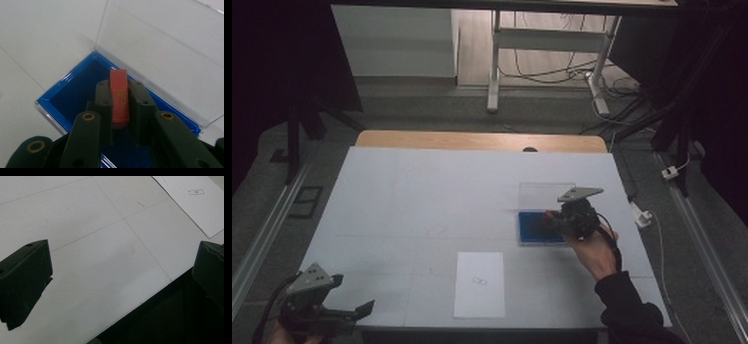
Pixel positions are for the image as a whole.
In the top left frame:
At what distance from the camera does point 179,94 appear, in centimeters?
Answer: 17.4 cm
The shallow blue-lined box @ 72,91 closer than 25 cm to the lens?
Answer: yes
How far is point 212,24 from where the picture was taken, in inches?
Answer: 9.0 in
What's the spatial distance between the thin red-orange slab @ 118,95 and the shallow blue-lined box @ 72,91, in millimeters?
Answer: 72 mm
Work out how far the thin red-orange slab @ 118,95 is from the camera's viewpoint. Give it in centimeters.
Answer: 9.4 cm
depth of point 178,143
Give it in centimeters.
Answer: 5.5 cm
